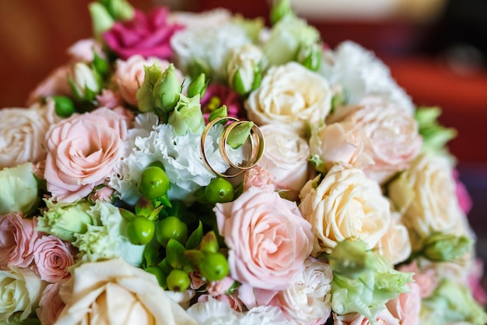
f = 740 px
the pair of gold rings real width:
0.9 inches
Euclidean distance the magenta flower at (142, 35) to the green flower bud at (64, 219):
4.7 inches
breadth of the white rose at (428, 199):
1.4 inches
distance camera to the magenta flower at (142, 35):
13.9 inches
more remote of the green flower bud at (64, 219) and the white lisianthus flower at (362, 75):
the white lisianthus flower
